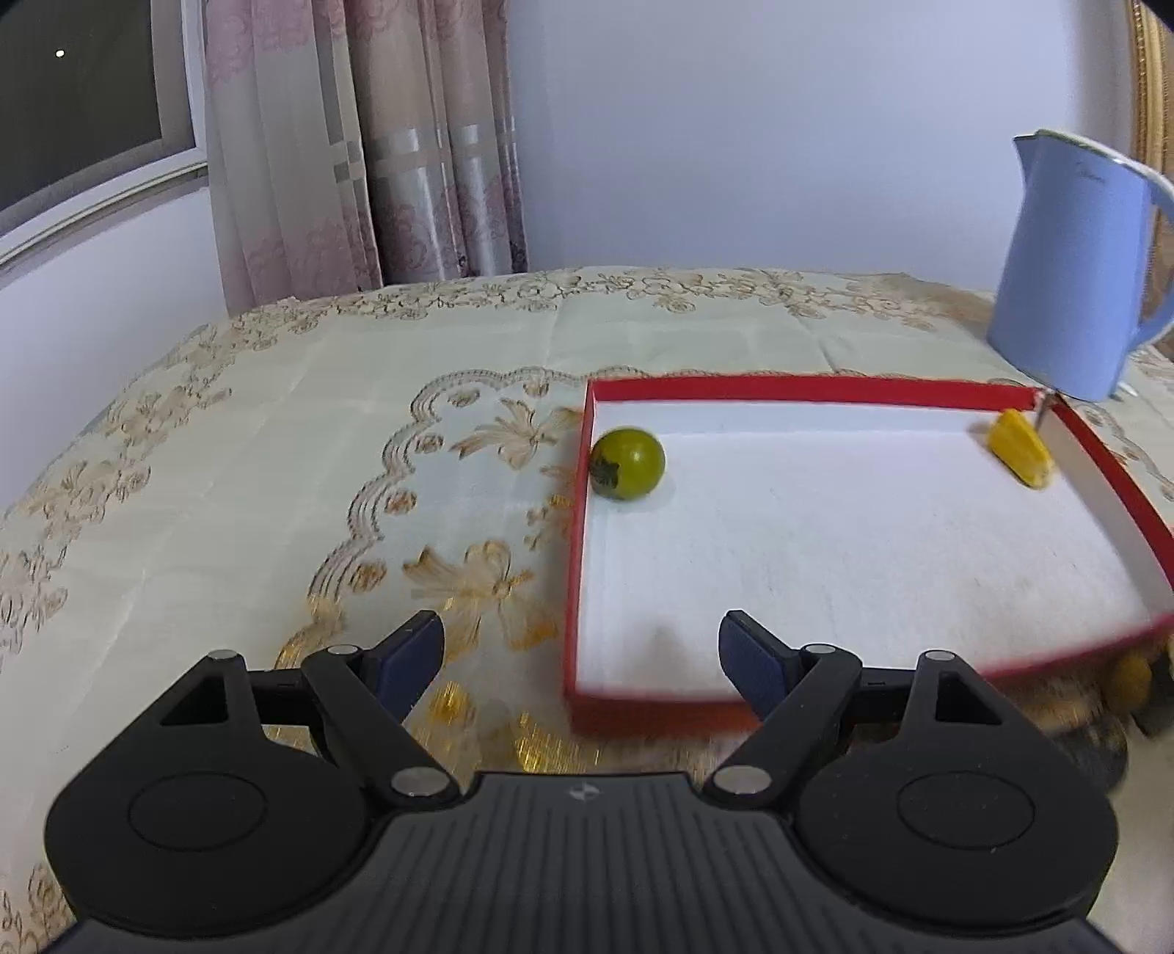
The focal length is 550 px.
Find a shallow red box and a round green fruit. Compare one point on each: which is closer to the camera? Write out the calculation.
Shallow red box: pixel (807, 386), depth ~ 29.2 cm
Round green fruit: pixel (628, 464), depth ~ 24.8 cm
Depths: 24.8 < 29.2
Closer: round green fruit
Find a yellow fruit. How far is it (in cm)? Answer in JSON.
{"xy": [1021, 448], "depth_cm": 25.0}
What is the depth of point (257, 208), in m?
0.643
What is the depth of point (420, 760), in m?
0.064
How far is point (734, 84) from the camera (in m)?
0.867
